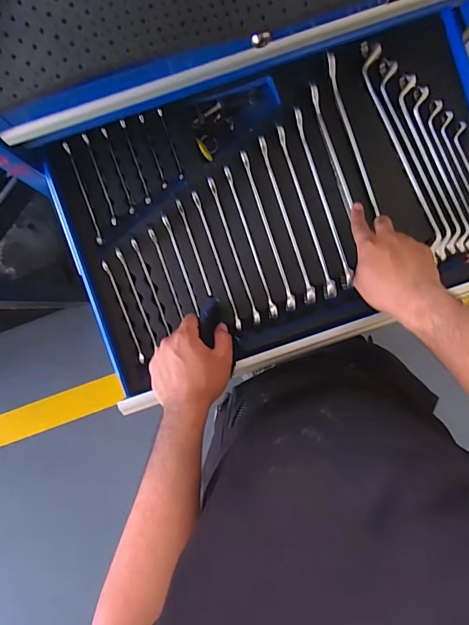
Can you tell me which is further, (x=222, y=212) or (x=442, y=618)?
(x=222, y=212)

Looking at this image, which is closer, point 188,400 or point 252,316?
point 188,400

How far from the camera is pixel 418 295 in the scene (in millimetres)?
411

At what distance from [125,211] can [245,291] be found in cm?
20.0

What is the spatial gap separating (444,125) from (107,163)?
476mm

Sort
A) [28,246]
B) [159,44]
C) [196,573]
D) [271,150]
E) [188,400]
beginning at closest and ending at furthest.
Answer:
[196,573]
[159,44]
[188,400]
[271,150]
[28,246]

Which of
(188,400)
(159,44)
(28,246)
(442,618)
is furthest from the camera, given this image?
(28,246)

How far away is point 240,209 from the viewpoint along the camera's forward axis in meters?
0.542

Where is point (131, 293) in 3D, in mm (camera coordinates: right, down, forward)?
(-143, -27, 540)

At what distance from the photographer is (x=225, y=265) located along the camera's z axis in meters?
0.543

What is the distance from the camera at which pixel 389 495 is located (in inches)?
9.79

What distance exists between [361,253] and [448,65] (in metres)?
0.321

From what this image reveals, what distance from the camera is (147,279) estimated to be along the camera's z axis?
54.1 centimetres

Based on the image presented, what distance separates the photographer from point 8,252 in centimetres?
128.8

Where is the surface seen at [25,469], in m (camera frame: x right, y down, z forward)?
(-0.798, 0.598, 1.486)

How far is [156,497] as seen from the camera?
39.6cm

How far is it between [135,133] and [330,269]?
32.8cm

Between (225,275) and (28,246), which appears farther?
(28,246)

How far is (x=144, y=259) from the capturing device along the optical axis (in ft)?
1.767

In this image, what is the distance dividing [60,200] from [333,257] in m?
0.381

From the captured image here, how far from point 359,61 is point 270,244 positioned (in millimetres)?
279

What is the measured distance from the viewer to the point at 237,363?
1.692ft

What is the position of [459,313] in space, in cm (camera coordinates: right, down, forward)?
(22.6, 0.1, 39.1)
